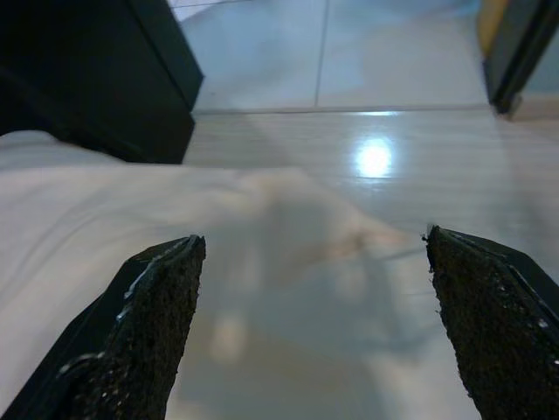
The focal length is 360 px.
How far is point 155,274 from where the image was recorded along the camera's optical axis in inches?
2.99

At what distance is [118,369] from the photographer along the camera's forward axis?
0.062 m

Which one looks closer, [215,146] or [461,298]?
[461,298]

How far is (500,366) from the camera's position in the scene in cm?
7.1

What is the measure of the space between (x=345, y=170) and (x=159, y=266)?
2.740 feet

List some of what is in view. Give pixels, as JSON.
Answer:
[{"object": "pillow", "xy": [83, 236]}]

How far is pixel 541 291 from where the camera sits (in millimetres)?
67

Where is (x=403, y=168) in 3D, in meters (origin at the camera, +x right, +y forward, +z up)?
(0.290, 0.860, 0.102)

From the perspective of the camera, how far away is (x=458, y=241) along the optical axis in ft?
0.302

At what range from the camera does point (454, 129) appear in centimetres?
87.9

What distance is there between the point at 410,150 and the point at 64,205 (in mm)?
807

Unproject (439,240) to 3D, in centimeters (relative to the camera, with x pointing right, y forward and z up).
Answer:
(4.4, 10.2, -0.8)

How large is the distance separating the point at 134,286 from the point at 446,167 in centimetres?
88.6

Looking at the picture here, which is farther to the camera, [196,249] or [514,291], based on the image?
[196,249]

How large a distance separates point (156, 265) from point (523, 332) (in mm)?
74

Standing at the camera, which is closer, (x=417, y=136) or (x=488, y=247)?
(x=488, y=247)

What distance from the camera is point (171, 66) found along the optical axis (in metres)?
0.877

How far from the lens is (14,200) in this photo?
0.808 feet
